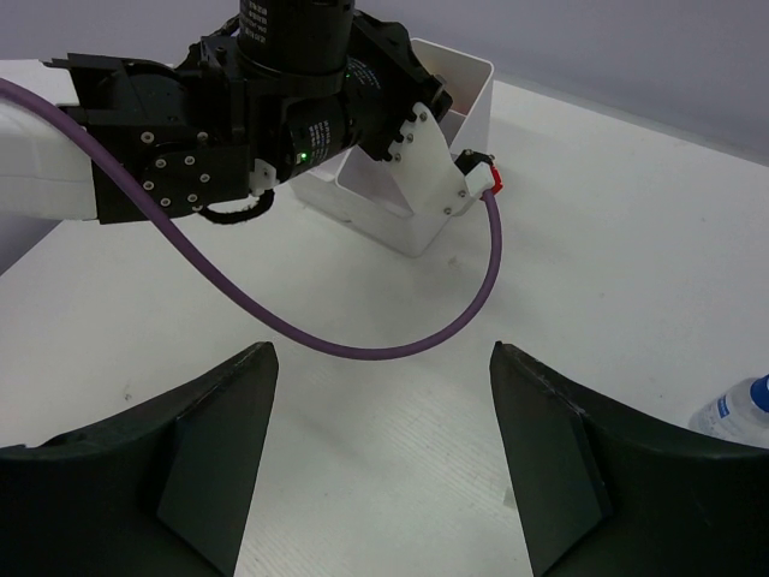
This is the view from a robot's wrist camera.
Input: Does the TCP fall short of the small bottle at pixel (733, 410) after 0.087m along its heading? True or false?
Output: false
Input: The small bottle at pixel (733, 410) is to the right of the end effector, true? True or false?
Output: true
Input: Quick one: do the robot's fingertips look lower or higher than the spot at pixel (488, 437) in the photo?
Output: higher
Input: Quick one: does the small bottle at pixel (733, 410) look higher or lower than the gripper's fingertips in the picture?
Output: lower
